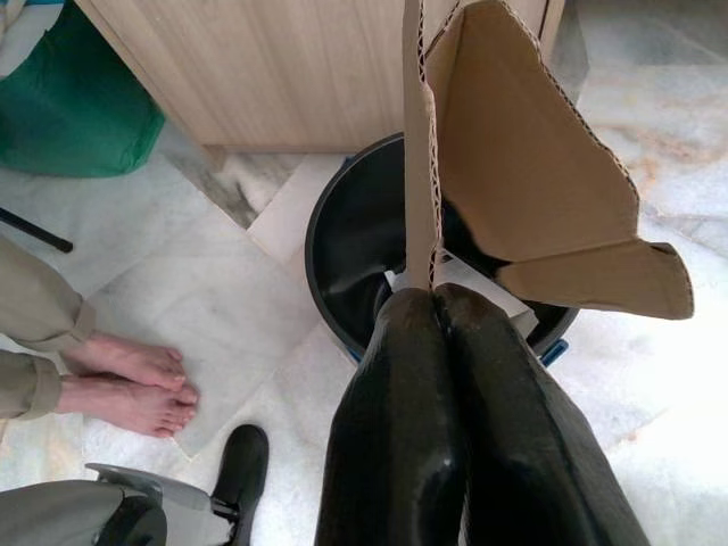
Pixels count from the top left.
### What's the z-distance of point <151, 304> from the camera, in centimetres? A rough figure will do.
Estimated at 83 centimetres.

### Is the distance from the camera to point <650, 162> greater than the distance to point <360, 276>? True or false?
True

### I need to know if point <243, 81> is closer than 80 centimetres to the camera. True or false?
True

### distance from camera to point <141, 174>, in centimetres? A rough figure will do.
94 centimetres or so.

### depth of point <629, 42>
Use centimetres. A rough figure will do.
Around 87 centimetres.

